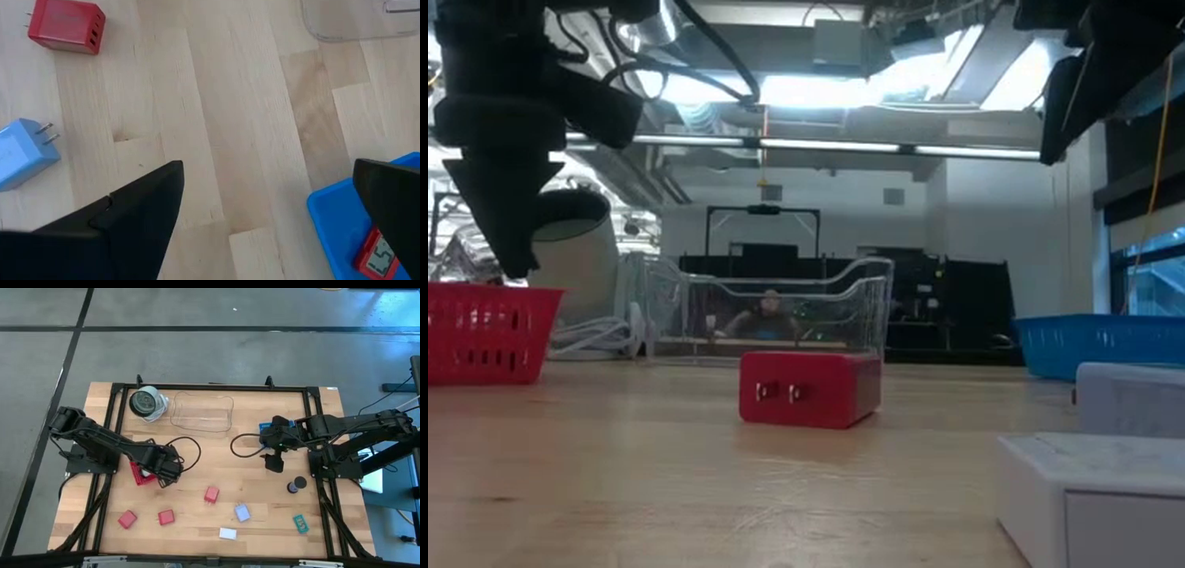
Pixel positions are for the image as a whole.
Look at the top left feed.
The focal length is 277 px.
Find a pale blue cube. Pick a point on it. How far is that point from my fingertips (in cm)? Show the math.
Where the fingertips would meet: at (273, 173), depth ≈ 10.9 cm
Pale blue cube: at (14, 154), depth ≈ 24.6 cm
Ahead = object depth - fingertip depth = 24.6 - 10.9 = 13.7 cm
Right of the fingertips ≈ -22.0 cm
Down from the fingertips ≈ 0.7 cm
Straight-line distance = sqrt(ahead^2 + right^2 + down^2) = sqrt(13.7^2 + (-22.0)^2 + 0.7^2) = 25.9 cm
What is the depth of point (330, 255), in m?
0.24
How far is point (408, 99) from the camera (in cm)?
30.6
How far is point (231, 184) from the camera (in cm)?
28.1
